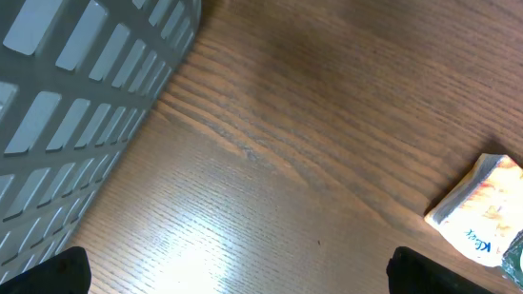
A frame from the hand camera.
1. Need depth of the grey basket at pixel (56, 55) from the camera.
11.5cm
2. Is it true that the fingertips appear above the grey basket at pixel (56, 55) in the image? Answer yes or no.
No
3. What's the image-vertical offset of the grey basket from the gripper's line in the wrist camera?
5.6cm up
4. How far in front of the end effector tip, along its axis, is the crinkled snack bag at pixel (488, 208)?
12.1cm
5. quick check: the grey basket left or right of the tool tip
Left
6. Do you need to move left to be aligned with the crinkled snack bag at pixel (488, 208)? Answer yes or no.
No
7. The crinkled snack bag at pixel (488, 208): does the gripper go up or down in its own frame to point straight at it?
Down
